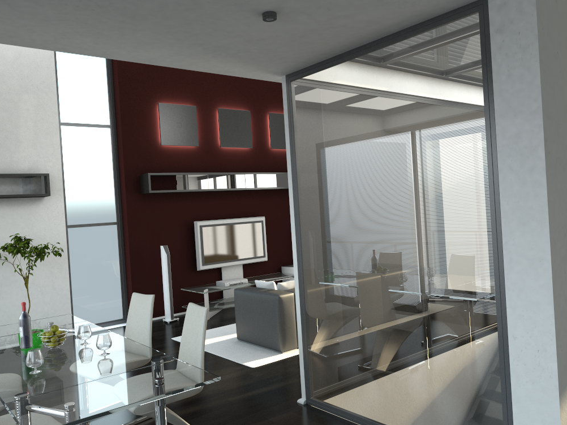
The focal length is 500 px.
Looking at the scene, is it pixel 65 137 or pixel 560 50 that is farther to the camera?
pixel 65 137

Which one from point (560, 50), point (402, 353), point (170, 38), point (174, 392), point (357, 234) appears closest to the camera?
point (174, 392)

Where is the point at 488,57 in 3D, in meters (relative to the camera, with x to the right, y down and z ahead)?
(1.12, -0.85, 2.76)

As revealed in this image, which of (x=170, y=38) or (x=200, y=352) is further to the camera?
(x=200, y=352)

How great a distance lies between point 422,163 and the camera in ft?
10.3

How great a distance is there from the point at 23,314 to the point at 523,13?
3671mm

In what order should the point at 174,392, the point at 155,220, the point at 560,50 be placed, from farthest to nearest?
the point at 155,220 > the point at 560,50 > the point at 174,392

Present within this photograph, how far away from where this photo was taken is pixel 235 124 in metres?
8.89

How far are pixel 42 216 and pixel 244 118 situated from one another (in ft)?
12.4

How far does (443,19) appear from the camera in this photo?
2958 millimetres

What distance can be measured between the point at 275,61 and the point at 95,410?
8.51 ft

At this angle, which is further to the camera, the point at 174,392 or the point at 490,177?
the point at 490,177

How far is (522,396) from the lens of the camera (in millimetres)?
2715

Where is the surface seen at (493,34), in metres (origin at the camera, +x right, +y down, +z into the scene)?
(1.14, -0.97, 2.73)

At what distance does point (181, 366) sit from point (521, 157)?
7.23 ft

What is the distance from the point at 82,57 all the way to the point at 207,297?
407cm

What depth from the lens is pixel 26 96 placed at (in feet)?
22.4

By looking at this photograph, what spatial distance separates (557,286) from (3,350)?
3581 millimetres

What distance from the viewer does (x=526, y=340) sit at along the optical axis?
2679 millimetres

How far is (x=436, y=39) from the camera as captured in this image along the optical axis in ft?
9.88

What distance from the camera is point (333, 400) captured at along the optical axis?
3877 millimetres

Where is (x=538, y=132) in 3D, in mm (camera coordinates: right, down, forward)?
(1305, -410, 2573)

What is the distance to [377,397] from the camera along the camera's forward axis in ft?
11.6
